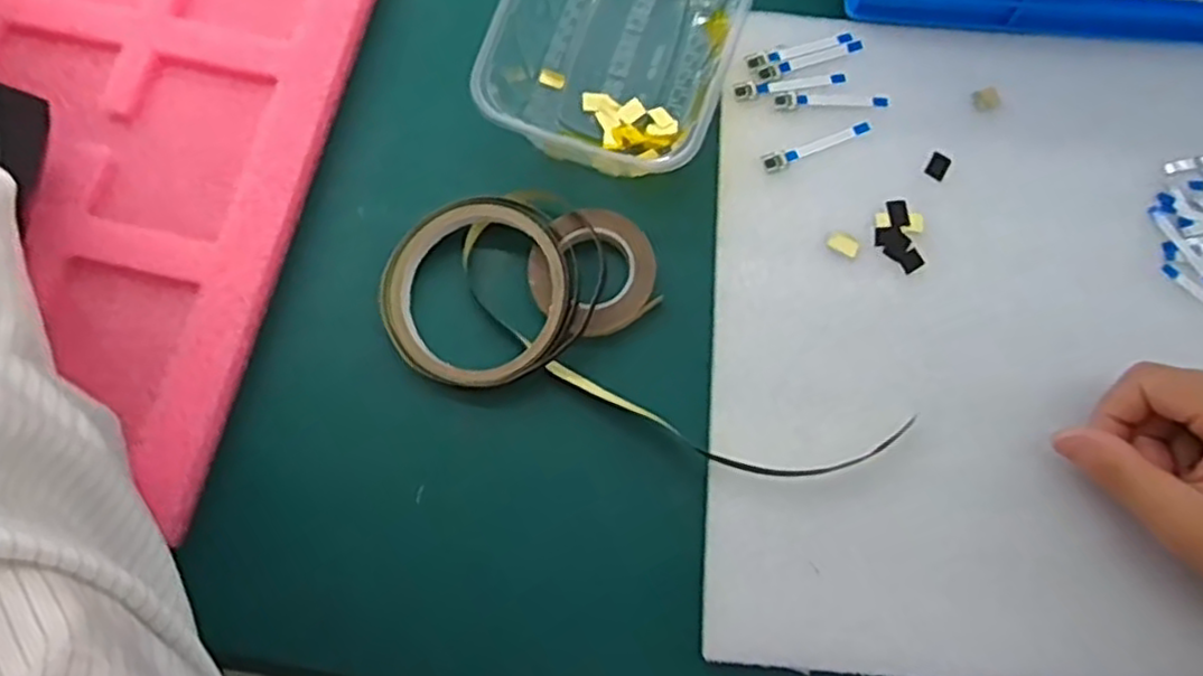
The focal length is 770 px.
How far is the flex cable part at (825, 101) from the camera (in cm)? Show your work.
Endpoints: (774, 101), (890, 99)
Actual size ≈ 6.1 cm
Size in the image = √((890 − 774)² + (101 − 99)²) = 116 px
Depth = focal length × actual size / size in the image = 770 × 6.1 / 116 = 40.5 cm
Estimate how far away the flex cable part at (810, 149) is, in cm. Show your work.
Endpoints: (762, 166), (872, 127)
Actual size ≈ 6.0 cm
Size in the image = √((872 − 762)² + (166 − 127)²) = 117 px
Depth = focal length × actual size / size in the image = 770 × 6.0 / 117 = 39.5 cm
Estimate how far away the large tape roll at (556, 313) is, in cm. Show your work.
Endpoints: (379, 292), (572, 292)
Actual size ≈ 9.4 cm
Size in the image = 572 − 379 = 193 px
Depth = focal length × actual size / size in the image = 770 × 9.4 / 193 = 37.5 cm
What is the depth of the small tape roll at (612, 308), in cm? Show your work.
Endpoints: (527, 271), (657, 271)
Actual size ≈ 6.5 cm
Size in the image = 657 − 527 = 130 px
Depth = focal length × actual size / size in the image = 770 × 6.5 / 130 = 38.5 cm
